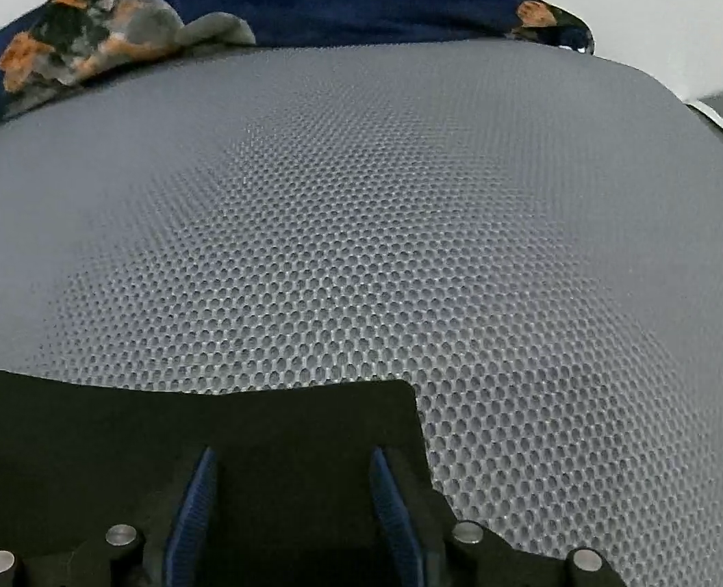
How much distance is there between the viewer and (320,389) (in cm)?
13.8

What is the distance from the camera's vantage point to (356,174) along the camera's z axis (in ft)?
0.74

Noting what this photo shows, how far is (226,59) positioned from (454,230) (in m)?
0.29

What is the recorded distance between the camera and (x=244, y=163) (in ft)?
0.77

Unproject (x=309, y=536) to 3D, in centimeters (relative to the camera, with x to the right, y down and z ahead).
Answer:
(-1.3, 7.0, 10.7)

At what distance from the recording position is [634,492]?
0.12 meters

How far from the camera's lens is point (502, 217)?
0.21 metres

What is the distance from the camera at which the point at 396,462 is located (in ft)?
0.35

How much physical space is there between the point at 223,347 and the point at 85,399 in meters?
0.06

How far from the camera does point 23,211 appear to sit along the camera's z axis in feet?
0.73

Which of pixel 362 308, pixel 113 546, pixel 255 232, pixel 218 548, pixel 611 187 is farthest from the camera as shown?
pixel 611 187

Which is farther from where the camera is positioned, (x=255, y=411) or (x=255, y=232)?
(x=255, y=232)

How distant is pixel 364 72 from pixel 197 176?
0.562 feet

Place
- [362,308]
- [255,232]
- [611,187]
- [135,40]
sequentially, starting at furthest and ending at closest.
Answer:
[135,40] → [611,187] → [255,232] → [362,308]

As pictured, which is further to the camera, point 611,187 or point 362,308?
point 611,187

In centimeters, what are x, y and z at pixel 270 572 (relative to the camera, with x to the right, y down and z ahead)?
(-2.4, 8.0, 10.0)

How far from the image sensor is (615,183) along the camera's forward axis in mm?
234

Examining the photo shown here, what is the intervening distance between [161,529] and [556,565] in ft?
0.27

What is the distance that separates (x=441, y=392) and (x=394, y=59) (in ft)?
0.99

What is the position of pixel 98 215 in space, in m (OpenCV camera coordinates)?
(-0.152, -0.051, 0.212)

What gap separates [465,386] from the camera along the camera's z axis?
0.15 meters

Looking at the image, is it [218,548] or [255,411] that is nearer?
[218,548]

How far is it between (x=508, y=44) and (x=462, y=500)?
43.4 cm
